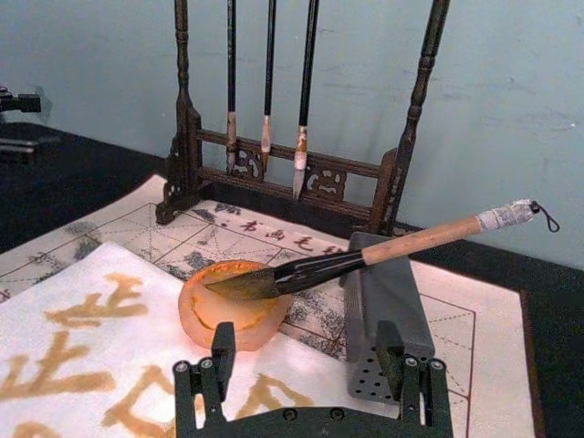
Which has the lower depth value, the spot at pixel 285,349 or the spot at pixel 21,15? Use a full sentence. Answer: For the spot at pixel 285,349 versus the spot at pixel 21,15, closer to the camera is the spot at pixel 285,349.
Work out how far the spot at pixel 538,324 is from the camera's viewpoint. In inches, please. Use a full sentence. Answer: The camera sees the spot at pixel 538,324 at a depth of 12.8 in.
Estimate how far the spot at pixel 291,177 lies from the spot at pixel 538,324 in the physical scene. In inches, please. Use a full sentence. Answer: Going straight from the spot at pixel 538,324 to the spot at pixel 291,177 covers 13.6 in.
